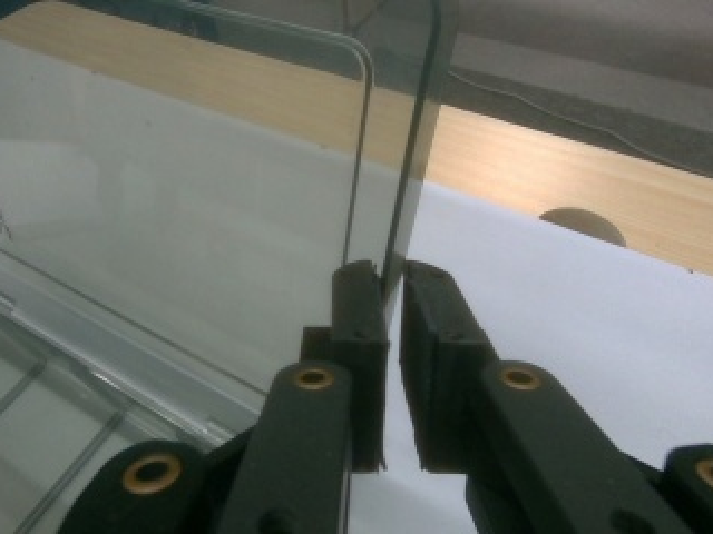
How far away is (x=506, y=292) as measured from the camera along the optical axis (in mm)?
227

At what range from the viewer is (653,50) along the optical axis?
1566mm

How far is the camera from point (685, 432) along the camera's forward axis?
0.186 meters

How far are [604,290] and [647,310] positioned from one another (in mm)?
19

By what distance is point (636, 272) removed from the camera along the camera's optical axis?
0.231m

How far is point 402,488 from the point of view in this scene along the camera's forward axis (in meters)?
0.178

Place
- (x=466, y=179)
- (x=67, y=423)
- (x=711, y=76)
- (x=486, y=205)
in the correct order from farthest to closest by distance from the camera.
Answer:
(x=711, y=76), (x=466, y=179), (x=486, y=205), (x=67, y=423)

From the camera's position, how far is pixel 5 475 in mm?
182

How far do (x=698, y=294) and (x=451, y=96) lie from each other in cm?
134.6

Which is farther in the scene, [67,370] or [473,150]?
[473,150]

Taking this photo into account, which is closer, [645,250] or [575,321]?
[575,321]

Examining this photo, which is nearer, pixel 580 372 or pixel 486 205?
pixel 580 372

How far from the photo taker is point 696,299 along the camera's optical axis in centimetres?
22.0

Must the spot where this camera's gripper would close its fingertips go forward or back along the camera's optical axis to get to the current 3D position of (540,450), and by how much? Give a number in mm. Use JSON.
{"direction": "back", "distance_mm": 57}

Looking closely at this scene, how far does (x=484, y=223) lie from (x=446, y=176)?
63 mm

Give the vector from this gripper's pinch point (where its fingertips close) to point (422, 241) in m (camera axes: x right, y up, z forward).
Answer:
(0.028, 0.020, 0.135)

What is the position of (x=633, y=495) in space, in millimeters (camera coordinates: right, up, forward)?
(28, -23, 50)

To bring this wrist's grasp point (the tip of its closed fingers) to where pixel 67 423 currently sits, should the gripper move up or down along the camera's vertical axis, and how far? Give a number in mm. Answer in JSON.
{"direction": "down", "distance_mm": 57}

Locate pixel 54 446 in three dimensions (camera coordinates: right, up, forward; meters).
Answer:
(-0.120, -0.071, 0.188)

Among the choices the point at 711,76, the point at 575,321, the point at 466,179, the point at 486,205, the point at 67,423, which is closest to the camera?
the point at 67,423

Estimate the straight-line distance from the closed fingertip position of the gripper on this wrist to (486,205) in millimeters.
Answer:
166

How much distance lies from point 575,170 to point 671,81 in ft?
4.891

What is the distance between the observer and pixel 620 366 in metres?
0.203

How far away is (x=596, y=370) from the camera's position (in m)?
0.202

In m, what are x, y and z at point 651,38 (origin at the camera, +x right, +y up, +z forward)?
(0.965, 0.748, 1.602)

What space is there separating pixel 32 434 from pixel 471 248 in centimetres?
21.0

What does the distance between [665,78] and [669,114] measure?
18.4 cm
